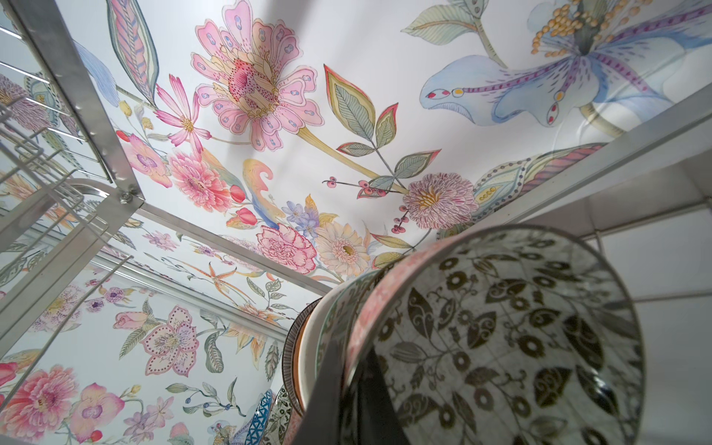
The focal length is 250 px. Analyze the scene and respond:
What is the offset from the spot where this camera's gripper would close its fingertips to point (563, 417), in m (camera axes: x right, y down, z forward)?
(0.095, 0.033, 0.013)

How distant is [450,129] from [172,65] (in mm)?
313

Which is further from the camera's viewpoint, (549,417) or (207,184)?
(207,184)

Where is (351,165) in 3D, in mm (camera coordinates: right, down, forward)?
(6, -54, 319)

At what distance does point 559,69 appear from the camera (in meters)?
0.203

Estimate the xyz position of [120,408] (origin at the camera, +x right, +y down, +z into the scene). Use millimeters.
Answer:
(-551, 453, 607)

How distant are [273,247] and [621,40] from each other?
513 millimetres

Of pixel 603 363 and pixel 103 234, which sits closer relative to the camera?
pixel 603 363

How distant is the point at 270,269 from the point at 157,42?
26.4 centimetres

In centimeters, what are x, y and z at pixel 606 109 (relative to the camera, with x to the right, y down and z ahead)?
(21.7, -7.8, 20.7)

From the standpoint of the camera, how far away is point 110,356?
63.9 centimetres

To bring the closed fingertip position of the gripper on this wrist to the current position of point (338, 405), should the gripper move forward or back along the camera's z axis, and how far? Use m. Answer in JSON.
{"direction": "back", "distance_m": 0.031}

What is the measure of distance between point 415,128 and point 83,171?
0.594m

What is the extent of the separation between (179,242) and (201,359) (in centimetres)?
36.7

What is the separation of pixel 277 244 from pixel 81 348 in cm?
60.1

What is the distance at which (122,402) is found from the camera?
613 millimetres

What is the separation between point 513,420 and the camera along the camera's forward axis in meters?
0.117

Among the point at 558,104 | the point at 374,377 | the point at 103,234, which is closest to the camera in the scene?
the point at 374,377

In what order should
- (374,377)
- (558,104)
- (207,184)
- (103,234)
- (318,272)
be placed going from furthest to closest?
1. (318,272)
2. (207,184)
3. (103,234)
4. (558,104)
5. (374,377)

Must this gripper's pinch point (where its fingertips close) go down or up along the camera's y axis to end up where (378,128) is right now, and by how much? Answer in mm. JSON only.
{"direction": "up", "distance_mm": 136}

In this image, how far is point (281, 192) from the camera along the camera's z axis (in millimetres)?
385

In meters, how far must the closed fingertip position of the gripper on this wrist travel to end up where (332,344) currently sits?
0.007

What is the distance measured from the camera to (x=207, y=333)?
0.759 meters

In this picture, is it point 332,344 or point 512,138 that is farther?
point 512,138

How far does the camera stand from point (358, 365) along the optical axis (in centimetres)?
7.0

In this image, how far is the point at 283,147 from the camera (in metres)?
0.325

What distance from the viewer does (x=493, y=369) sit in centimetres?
12.6
